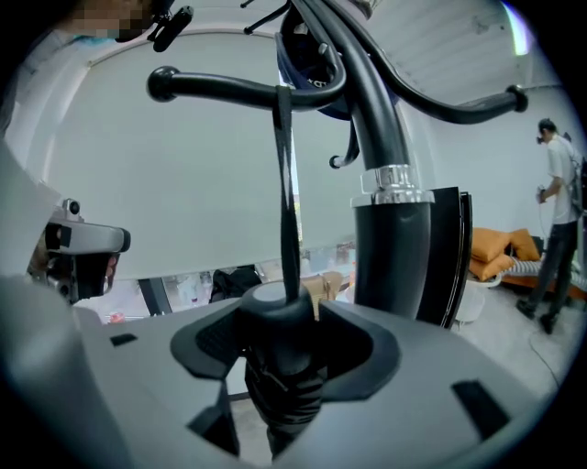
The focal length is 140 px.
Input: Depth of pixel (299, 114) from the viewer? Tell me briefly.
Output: Close to 68.2 centimetres.
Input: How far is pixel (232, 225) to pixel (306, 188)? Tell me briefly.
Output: Roughly 43.7 centimetres in a straight line.
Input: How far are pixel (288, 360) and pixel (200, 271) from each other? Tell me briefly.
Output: 66.4 centimetres
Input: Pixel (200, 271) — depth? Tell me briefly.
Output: Close to 59.0 centimetres.
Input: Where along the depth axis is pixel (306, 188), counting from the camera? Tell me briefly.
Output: About 73.4 centimetres.
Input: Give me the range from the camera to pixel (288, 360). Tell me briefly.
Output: Around 8.5 centimetres.
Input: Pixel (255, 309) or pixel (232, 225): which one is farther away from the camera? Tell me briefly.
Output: Pixel (232, 225), by depth.
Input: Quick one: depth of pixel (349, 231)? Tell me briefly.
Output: Approximately 87.0 centimetres.
